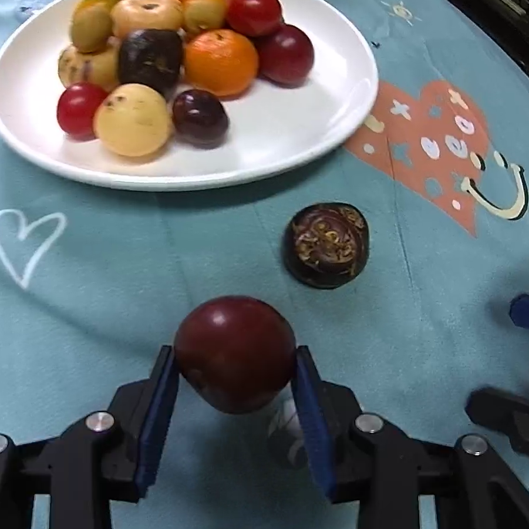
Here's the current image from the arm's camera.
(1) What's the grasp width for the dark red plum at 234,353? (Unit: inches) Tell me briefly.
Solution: Roughly 1.4 inches.
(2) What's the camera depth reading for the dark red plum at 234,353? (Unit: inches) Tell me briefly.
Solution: Roughly 4.0 inches from the viewpoint.
